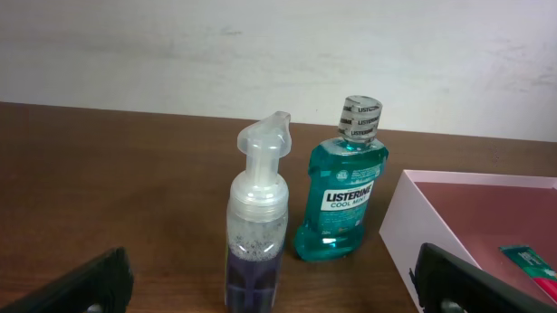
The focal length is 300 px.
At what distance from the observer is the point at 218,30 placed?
1.752 feet

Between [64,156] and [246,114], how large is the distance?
32.6cm

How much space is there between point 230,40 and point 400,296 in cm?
48.4

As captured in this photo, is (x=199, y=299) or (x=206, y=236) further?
(x=206, y=236)

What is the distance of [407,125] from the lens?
0.651 meters

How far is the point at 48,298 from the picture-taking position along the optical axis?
0.063 m

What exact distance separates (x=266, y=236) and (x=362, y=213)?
135mm

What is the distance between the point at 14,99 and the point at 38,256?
456 mm

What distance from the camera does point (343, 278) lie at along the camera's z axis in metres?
0.300

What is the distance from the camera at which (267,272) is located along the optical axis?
21.4cm

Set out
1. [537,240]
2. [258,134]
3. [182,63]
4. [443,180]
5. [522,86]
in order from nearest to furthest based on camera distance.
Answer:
[258,134], [443,180], [537,240], [182,63], [522,86]

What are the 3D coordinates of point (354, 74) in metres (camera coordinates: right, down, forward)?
(0.152, -0.164, 0.589)

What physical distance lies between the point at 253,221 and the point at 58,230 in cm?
25.5

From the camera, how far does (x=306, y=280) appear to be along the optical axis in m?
0.292

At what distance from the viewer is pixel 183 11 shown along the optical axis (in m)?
0.515

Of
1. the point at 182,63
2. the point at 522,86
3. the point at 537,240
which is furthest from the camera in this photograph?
the point at 522,86

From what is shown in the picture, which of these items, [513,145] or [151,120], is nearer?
[151,120]

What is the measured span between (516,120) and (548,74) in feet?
0.346

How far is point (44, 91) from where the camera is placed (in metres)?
0.567

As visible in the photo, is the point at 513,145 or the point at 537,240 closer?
the point at 537,240

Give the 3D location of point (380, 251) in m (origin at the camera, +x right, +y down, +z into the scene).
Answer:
(0.117, 0.109, 0.336)

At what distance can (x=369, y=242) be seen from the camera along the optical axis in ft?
1.139

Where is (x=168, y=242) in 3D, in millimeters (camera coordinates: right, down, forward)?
(-119, 93, 315)
